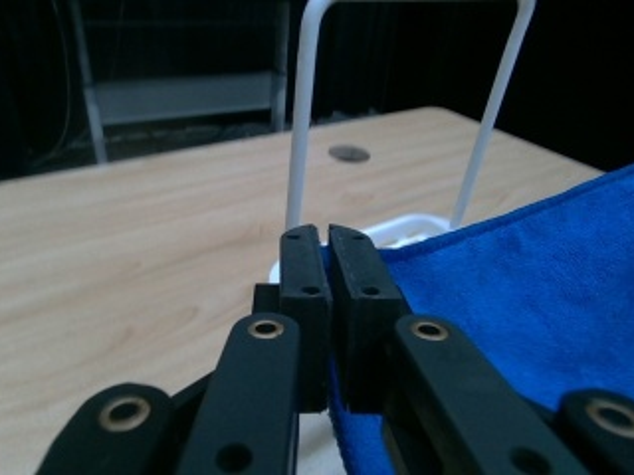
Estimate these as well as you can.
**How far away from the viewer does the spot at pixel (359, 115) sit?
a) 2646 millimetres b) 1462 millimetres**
a)

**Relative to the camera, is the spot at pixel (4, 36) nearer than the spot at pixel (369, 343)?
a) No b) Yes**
a)

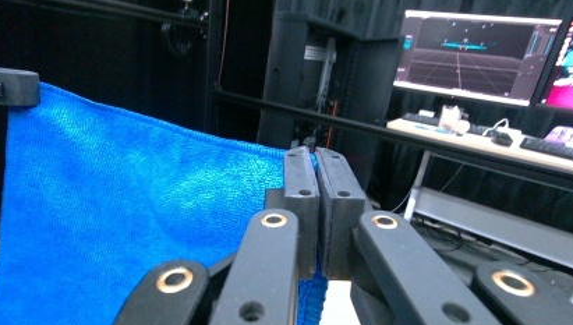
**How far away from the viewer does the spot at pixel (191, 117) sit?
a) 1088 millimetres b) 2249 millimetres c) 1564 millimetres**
c)

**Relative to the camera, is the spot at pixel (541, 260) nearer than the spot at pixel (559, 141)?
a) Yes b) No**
b)

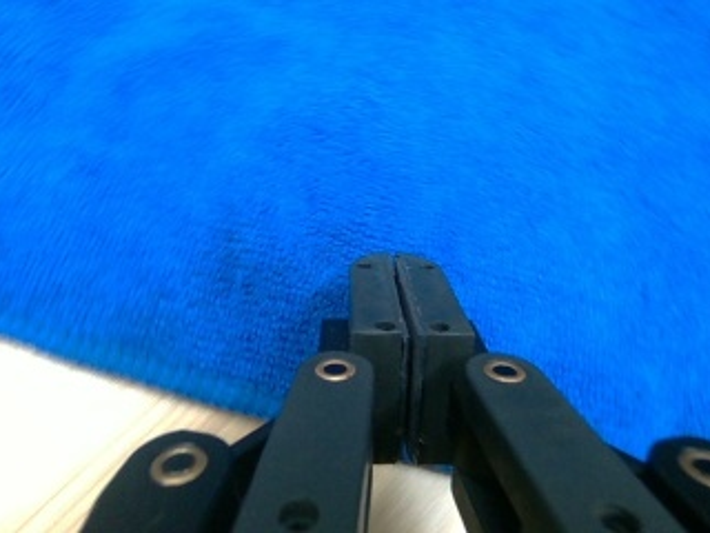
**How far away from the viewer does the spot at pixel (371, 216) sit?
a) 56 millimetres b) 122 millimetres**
b)

